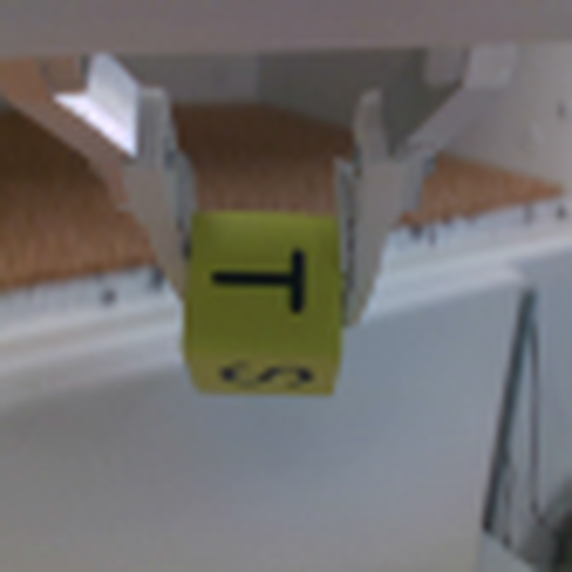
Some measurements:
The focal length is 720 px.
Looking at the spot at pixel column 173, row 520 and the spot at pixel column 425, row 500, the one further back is the spot at pixel column 425, row 500.
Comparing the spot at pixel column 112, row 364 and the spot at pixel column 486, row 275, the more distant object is the spot at pixel column 486, row 275.
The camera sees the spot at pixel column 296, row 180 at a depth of 35.5 centimetres.
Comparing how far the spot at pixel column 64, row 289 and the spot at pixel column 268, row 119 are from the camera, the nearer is the spot at pixel column 64, row 289.
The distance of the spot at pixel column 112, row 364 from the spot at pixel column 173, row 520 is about 6.2 centimetres.
